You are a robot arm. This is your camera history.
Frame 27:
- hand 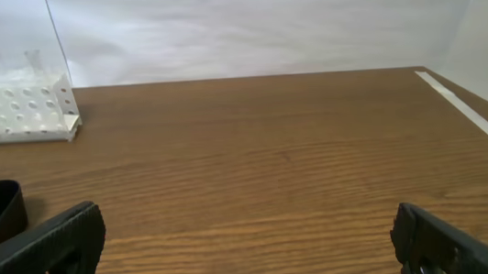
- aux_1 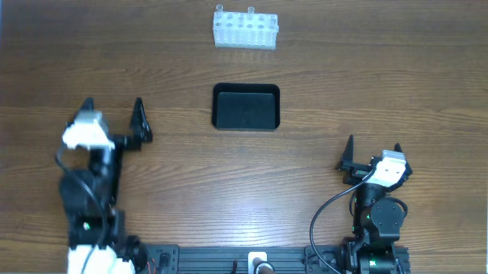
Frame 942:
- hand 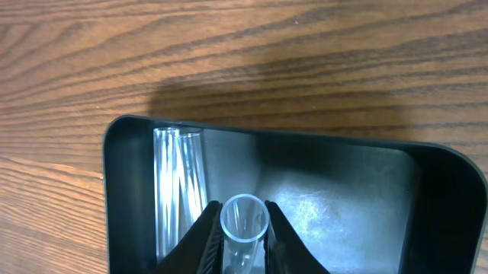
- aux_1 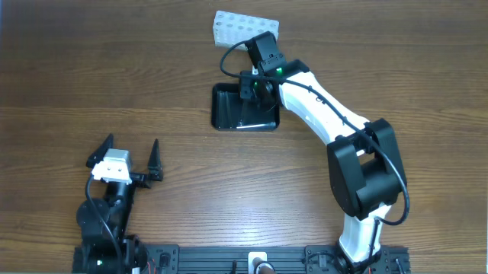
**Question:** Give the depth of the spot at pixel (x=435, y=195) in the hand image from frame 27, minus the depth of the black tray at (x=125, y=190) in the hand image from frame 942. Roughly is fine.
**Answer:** 19 centimetres

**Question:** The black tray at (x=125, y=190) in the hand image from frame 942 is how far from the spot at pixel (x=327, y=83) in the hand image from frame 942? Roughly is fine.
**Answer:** roughly 14 centimetres

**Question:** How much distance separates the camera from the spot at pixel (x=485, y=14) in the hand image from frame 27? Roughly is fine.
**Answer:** roughly 61 centimetres

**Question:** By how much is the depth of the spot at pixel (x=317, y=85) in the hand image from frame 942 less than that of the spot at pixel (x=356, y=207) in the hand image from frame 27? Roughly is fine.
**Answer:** 19 centimetres

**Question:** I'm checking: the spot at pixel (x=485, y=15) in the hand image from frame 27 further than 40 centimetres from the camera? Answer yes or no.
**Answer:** yes

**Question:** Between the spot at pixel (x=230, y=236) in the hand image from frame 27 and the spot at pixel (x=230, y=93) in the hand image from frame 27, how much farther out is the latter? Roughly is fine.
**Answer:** roughly 27 centimetres

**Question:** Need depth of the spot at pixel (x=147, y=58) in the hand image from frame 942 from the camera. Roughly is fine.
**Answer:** roughly 18 centimetres

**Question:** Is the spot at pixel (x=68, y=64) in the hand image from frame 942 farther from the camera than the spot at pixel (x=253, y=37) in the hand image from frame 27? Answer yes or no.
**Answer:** no

